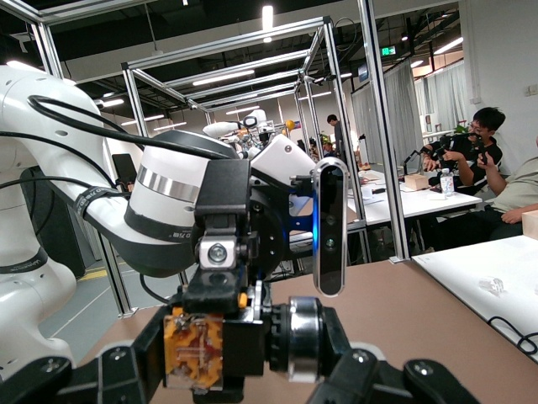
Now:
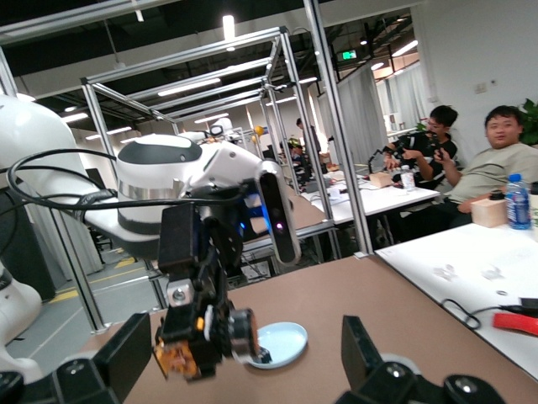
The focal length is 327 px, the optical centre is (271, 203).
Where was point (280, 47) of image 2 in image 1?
[322, 38]
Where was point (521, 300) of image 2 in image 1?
out of view
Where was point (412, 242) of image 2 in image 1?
[454, 250]
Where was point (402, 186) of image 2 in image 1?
[440, 190]
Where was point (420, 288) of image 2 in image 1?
[464, 301]
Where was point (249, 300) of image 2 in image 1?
[277, 297]
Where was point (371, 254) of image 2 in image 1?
[407, 260]
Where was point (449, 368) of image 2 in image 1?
[502, 396]
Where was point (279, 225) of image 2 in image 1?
moved
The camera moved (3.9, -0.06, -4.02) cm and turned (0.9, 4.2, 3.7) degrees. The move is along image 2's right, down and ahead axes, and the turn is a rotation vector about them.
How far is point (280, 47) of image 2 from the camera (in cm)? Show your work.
Same point in image 1: (322, 38)
Lens distortion: small
Without the rotation = (322, 38) rotated by (-0.9, -4.2, -3.7) degrees = (287, 43)
Shift in x = 287 - 280 = 7 px, too small to triangulate
Estimated depth ≈ 198.0 cm
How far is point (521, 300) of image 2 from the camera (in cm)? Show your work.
Same point in image 1: out of view, so can't triangulate
Estimated depth ≈ 77.8 cm
